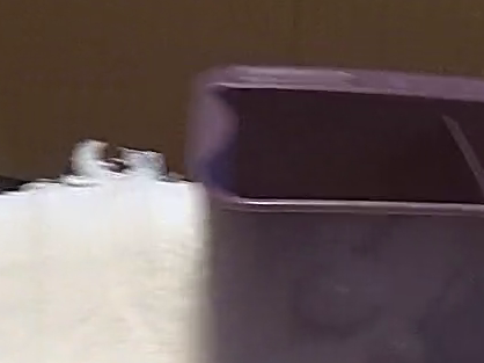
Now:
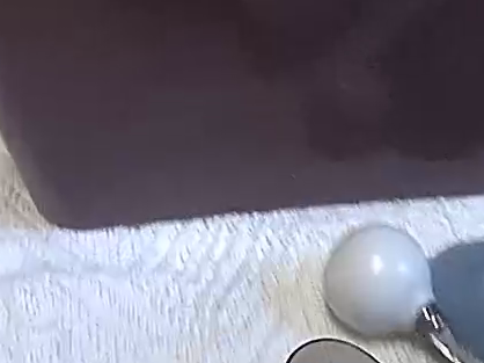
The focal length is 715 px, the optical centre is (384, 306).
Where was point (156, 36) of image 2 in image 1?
[339, 331]
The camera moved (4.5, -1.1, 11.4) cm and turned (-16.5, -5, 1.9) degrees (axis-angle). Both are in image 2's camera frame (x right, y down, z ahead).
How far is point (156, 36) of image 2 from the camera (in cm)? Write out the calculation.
Same point in image 1: (339, 331)
Lens distortion: too large to triangulate
Estimated depth ≈ 11.6 cm
